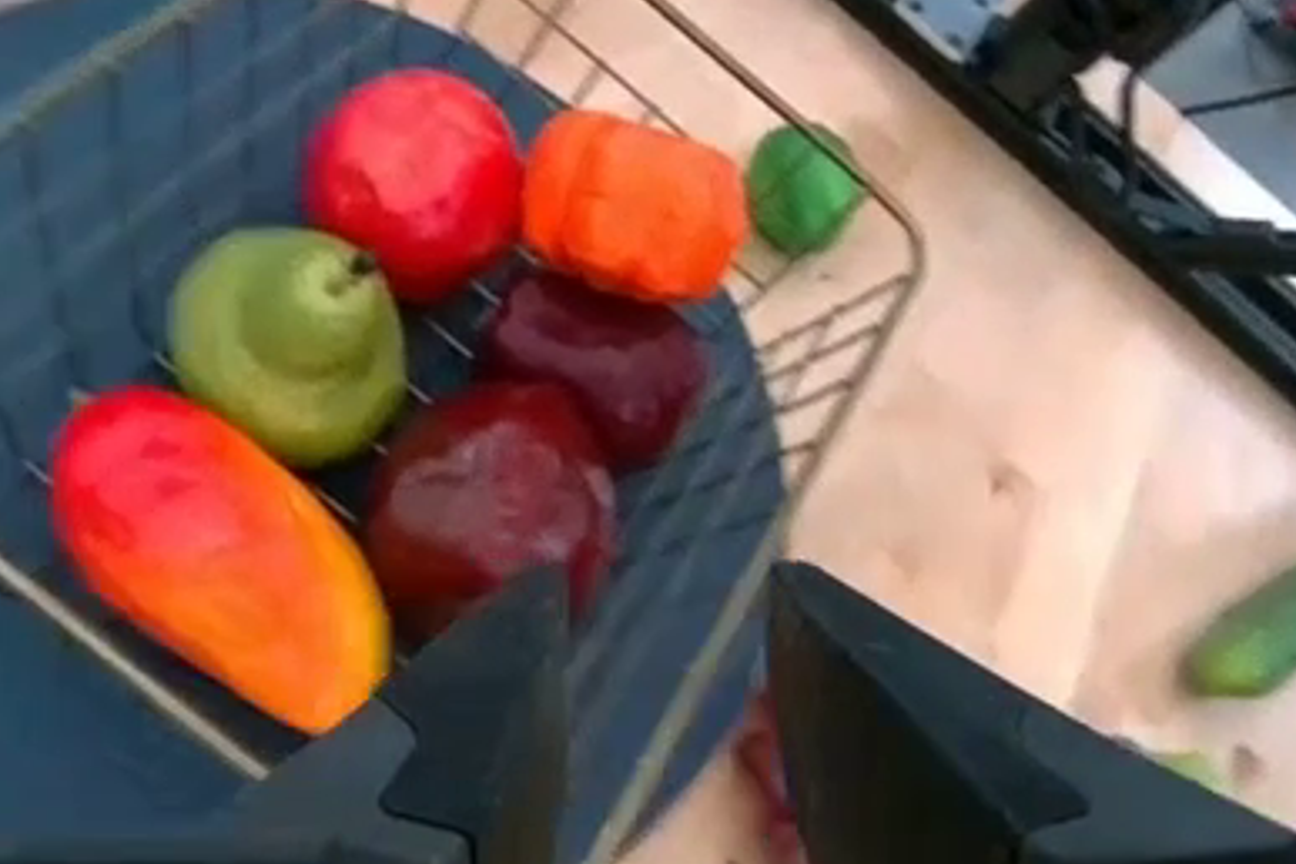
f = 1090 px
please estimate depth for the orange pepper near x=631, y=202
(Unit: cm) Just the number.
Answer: 34
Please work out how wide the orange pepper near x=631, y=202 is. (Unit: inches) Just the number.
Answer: 3
